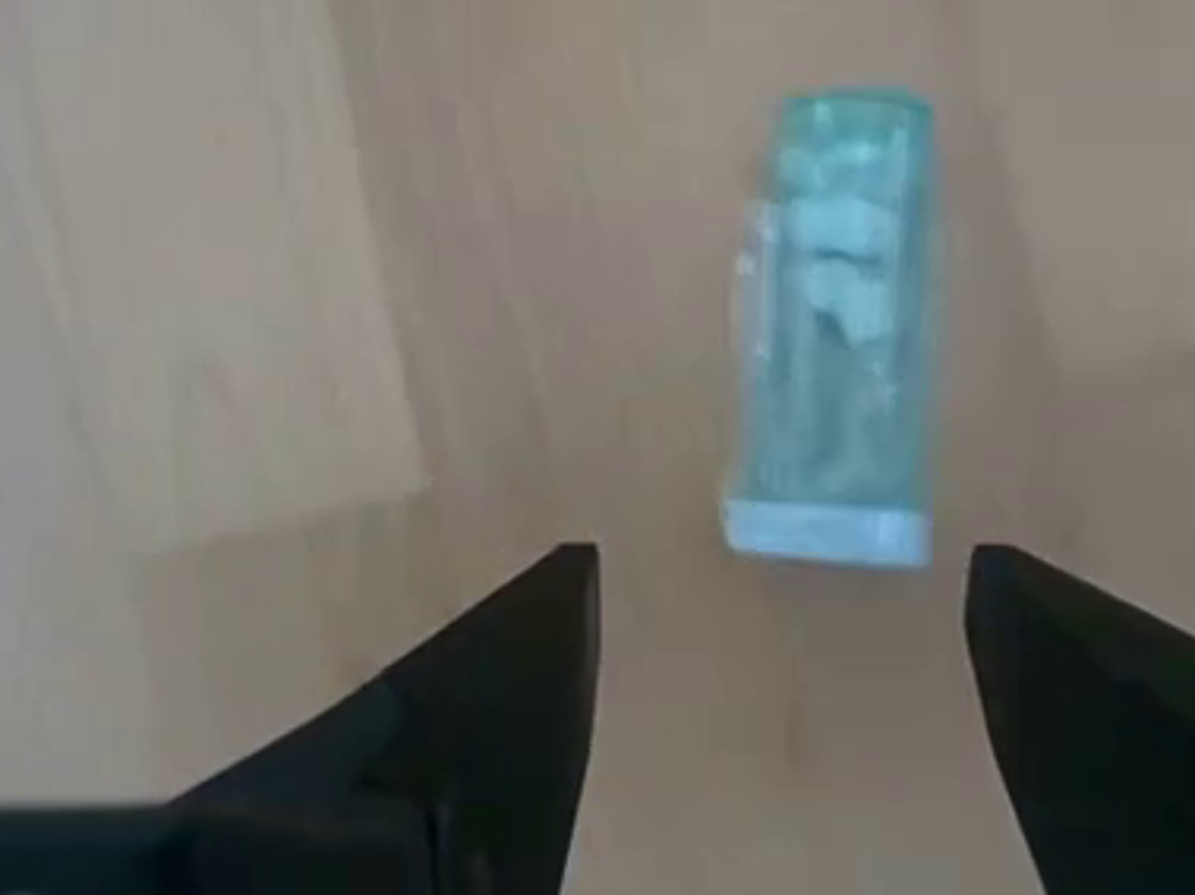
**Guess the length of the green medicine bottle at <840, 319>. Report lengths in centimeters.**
6.9 centimeters.

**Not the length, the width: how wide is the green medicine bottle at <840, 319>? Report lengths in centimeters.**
2.8 centimeters.

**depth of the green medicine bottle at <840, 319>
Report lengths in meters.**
0.143 meters.

